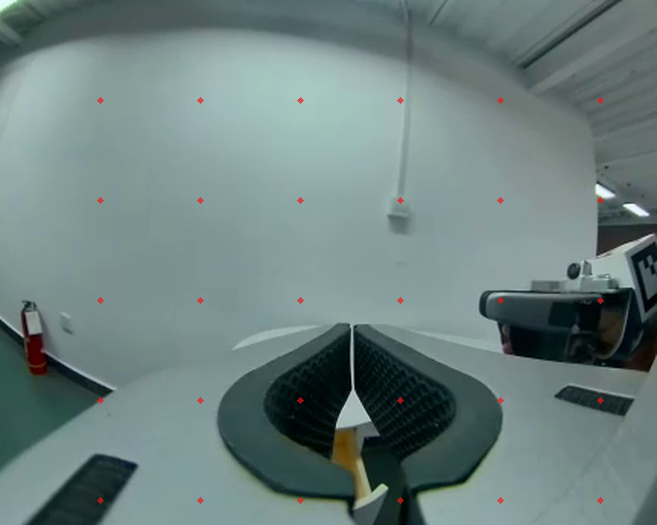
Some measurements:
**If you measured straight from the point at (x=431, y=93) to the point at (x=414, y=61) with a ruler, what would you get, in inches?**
approx. 8.6 inches

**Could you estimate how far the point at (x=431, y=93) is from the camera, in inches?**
approx. 37.5 inches

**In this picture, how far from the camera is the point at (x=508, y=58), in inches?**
approx. 36.4 inches

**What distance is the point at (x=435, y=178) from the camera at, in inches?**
approx. 40.4 inches

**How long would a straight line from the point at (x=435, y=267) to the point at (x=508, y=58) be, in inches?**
approx. 62.9 inches

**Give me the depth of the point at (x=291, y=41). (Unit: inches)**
approx. 32.8 inches

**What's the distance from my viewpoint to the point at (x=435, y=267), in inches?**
approx. 43.0 inches

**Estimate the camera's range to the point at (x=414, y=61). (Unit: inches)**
approx. 35.9 inches

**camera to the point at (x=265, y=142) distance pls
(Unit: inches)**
approx. 35.9 inches

